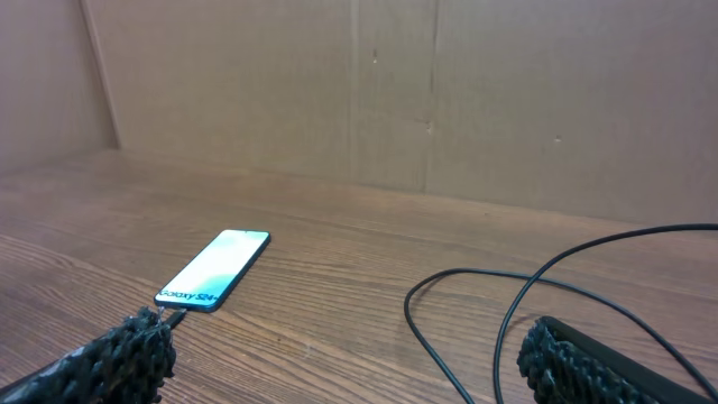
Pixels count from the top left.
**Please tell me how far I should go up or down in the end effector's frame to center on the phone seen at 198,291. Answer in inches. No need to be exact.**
7 inches down

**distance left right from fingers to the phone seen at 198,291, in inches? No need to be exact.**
7 inches to the left

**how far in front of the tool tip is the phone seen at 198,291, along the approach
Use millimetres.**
249 millimetres

